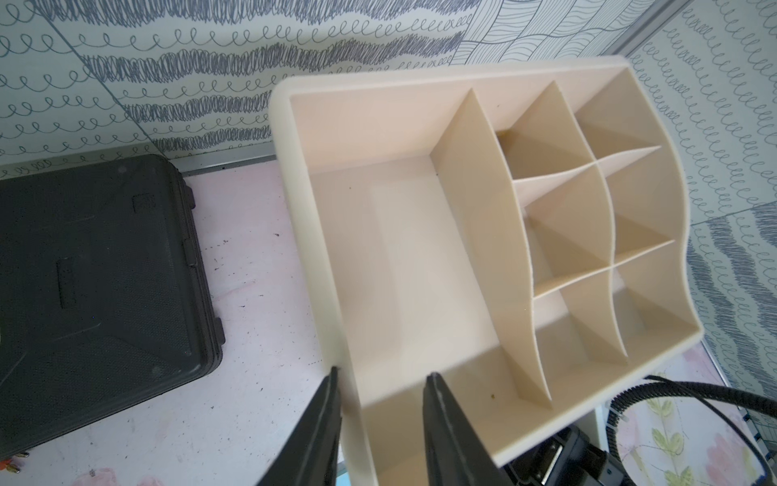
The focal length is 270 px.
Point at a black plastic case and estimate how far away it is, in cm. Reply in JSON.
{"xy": [111, 331], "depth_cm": 24.5}
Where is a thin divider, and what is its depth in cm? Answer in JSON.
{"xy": [468, 159], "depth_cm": 16.0}
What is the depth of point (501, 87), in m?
0.152
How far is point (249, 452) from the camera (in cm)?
29.4
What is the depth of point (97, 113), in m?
0.286
